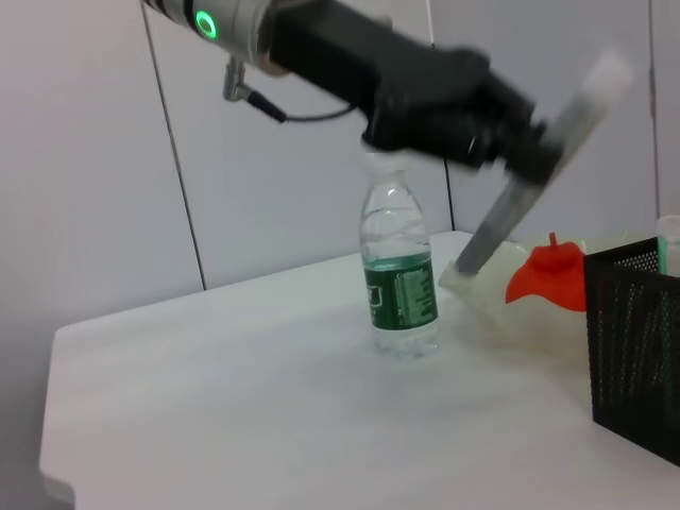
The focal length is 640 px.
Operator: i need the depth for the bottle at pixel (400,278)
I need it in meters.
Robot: 0.536 meters, roughly.
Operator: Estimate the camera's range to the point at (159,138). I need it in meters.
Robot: Roughly 0.848 meters from the viewpoint.
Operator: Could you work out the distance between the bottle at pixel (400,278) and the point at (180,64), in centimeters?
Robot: I get 48.2 centimeters.
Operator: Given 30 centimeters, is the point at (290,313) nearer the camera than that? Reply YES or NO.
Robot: NO
